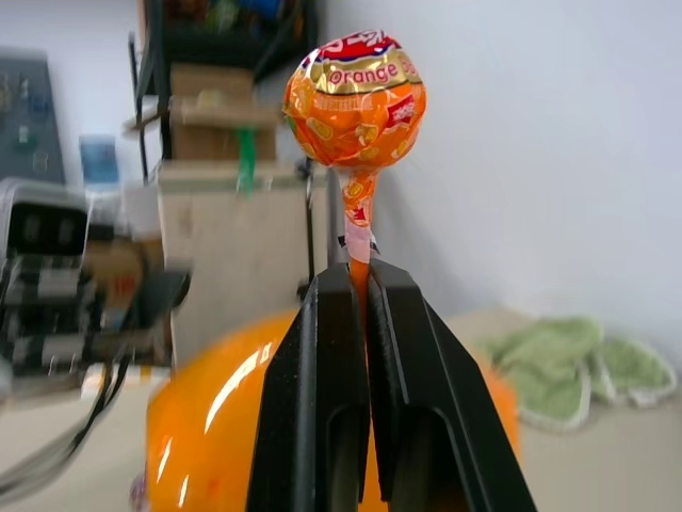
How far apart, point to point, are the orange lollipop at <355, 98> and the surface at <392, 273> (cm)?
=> 3.7 cm
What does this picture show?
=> A black gripper holds a wrapped lollipop upright by its stick in a cluttered workspace.
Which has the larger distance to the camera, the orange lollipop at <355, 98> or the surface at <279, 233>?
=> the surface at <279, 233>
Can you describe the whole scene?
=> Two black gripper fingers in the foreground hold a lollipop in a shiny orange wrapper, with a glossy orange object behind them. The blurry background has a pale wall, a green cloth on the right, and shelving, boxes and dark equipment with cables on the left.
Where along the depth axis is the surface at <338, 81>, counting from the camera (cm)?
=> 8.9 cm
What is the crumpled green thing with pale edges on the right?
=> A cloth or towel
